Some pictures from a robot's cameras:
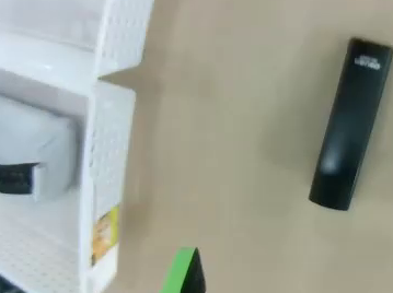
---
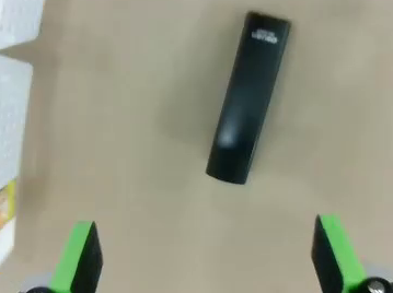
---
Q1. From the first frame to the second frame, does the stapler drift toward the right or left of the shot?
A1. left

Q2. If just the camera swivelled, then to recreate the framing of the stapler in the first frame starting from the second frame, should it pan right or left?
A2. left

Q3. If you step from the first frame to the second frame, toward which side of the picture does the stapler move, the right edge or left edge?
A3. left edge

